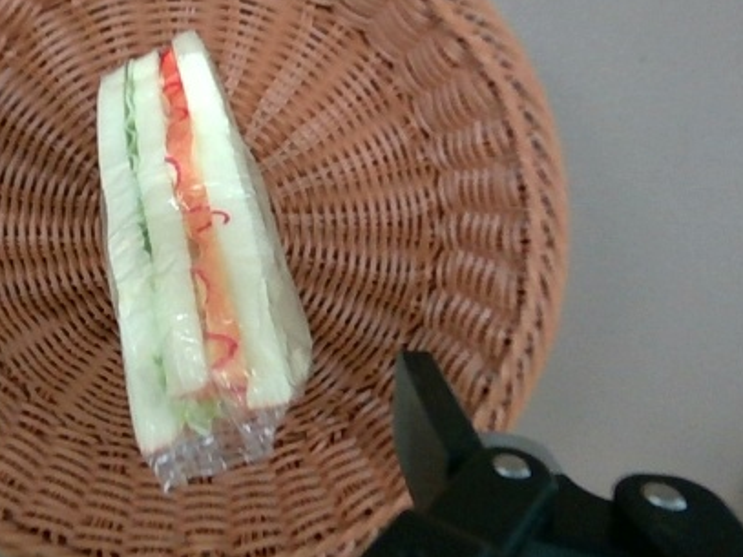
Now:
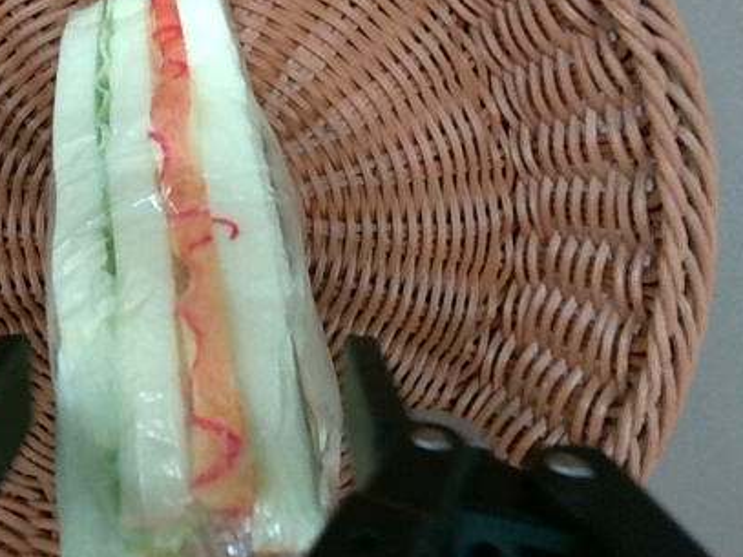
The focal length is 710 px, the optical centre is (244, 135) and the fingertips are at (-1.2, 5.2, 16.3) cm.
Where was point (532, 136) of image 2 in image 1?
[443, 141]
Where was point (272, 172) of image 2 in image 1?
[251, 179]
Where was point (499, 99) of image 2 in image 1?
[418, 116]
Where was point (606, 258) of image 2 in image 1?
[498, 225]
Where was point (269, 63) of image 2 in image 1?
[247, 102]
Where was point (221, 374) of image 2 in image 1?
[223, 305]
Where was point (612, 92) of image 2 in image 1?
[486, 108]
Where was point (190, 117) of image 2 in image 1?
[193, 146]
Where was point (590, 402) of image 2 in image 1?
[494, 331]
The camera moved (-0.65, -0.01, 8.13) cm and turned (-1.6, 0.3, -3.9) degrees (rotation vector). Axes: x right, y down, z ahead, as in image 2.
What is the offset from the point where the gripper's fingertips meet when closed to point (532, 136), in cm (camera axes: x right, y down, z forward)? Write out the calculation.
Match in image 1: (443, 141)
Lens distortion: small
Corrected for the turn = (443, 141) rotated by (1.6, -0.3, 3.9) degrees = (439, 135)
Disparity in x = 439 − 532 = -93 px
Pixels from centre = 439 − 244 = 195 px
Depth = (focal length × move right − pixels from centre × move ahead) / disparity = (710 × (-0.65) − 195 × 8.13) / (-93) = (-461.5 − 1585.35) / (-93) = -2046.85 / (-93) = 22.0 cm
Right of the camera = (x − centre x) × depth / focal length = (532 − 244) × 22.0 / 710 = 8.9 cm
Down from the camera = (y − centre y) × depth / focal length = (136 − 135) × 22.0 / 710 = 0.0 cm
Offset = (right, down, depth) − fingertips = (8.9, 0.0, 22.0) − (-1.2, 5.2, 16.3) = (10.1, -5.2, 5.7) cm
If I closed now, would that point be between the fingertips? no
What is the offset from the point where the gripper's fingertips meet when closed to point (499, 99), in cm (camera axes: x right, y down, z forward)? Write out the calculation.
Match in image 1: (418, 116)
Lens distortion: small
Corrected for the turn = (418, 116) rotated by (1.6, -0.3, 3.9) degrees = (416, 108)
Disparity in x = 416 − 499 = -83 px
Pixels from centre = 416 − 244 = 172 px
Depth = (focal length × move right − pixels from centre × move ahead) / disparity = (710 × (-0.65) − 172 × 8.13) / (-83) = (-461.5 − 1398.36) / (-83) = -1859.86 / (-83) = 22.4 cm
Right of the camera = (x − centre x) × depth / focal length = (499 − 244) × 22.4 / 710 = 8.0 cm
Down from the camera = (y − centre y) × depth / focal length = (99 − 135) × 22.4 / 710 = -1.1 cm
Offset = (right, down, depth) − fingertips = (8.0, -1.1, 22.4) − (-1.2, 5.2, 16.3) = (9.2, -6.3, 6.1) cm
If I closed now, would that point be between the fingertips? no
